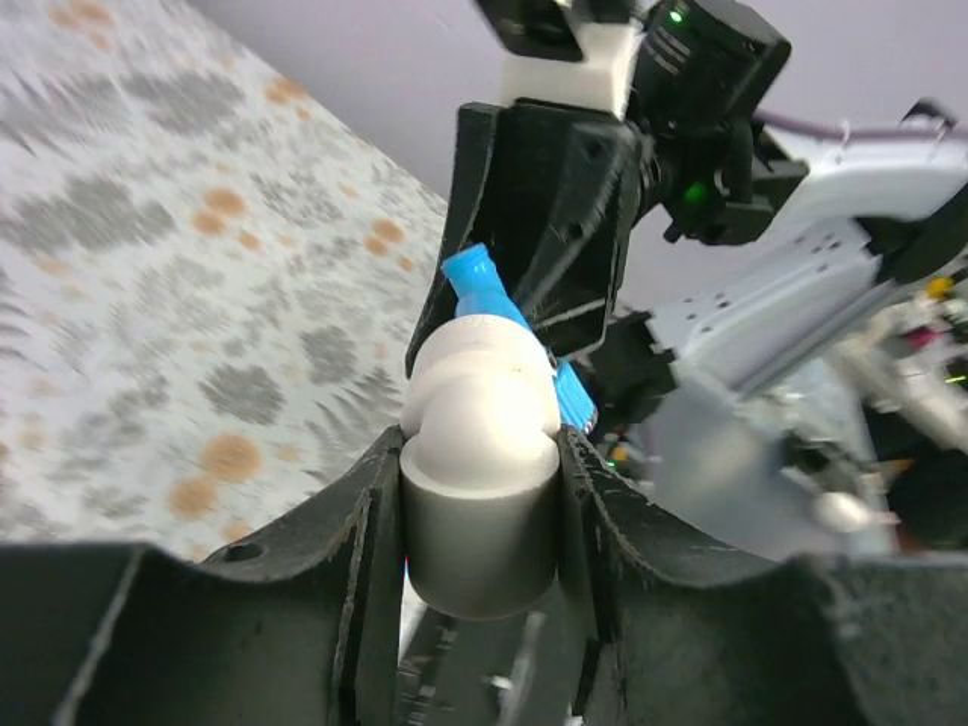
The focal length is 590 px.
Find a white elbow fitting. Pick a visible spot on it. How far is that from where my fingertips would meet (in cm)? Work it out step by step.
Where the fingertips would meet: pixel (485, 443), depth ~ 14.9 cm
White elbow fitting: pixel (481, 419), depth ~ 11.8 cm
Forward = object depth - fingertip depth = 11.8 - 14.9 = -3.1 cm
Right of the fingertips ~ 0.0 cm
Down from the fingertips ~ -0.9 cm
Total distance = sqrt(forward**2 + right**2 + down**2) = sqrt((-3.1)**2 + 0.0**2 + (-0.9)**2) = 3.2 cm
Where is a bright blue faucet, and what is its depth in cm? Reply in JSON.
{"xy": [472, 276], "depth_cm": 21.2}
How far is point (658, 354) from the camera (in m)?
0.538
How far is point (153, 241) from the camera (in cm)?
51.2
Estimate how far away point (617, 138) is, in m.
0.227
